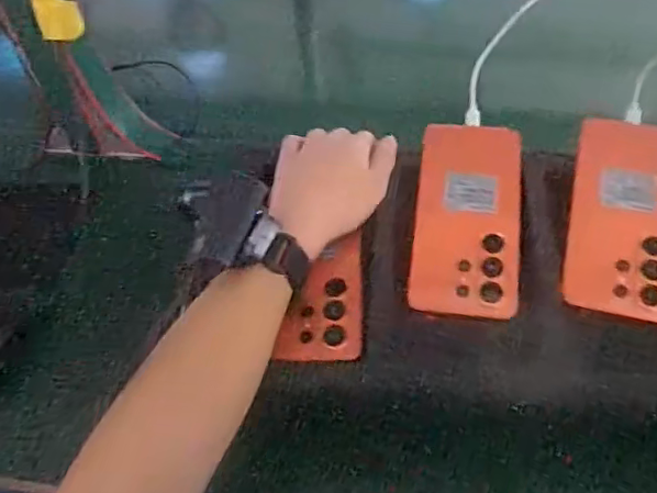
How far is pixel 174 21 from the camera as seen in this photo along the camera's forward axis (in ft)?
5.406

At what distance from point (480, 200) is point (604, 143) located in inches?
4.38

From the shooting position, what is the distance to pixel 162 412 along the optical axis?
36.1 centimetres

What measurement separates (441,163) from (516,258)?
99 millimetres

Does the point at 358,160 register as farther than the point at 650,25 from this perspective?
No

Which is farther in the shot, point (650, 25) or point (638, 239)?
point (650, 25)

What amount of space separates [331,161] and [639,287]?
0.238m

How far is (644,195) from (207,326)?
334mm

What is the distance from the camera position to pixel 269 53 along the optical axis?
174.0 cm

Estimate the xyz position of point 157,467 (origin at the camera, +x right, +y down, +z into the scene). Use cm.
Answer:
(-9.3, 12.0, 35.7)

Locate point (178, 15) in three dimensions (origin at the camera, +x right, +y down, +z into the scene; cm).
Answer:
(-38.9, -59.8, 164.4)

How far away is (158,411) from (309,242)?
154 mm

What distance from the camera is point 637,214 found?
1.548ft

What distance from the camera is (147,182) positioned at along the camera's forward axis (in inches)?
30.71

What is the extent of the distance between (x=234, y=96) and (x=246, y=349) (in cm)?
133.9

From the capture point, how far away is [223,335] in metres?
0.384

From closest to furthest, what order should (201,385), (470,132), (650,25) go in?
(201,385)
(470,132)
(650,25)

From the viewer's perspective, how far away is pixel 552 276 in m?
0.459

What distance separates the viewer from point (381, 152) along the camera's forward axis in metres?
0.518

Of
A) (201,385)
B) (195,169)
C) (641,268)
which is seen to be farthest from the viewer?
(195,169)

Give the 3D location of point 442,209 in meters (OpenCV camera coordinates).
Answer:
(0.088, -0.029, 0.493)

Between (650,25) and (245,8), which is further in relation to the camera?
(245,8)

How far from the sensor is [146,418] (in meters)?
0.357
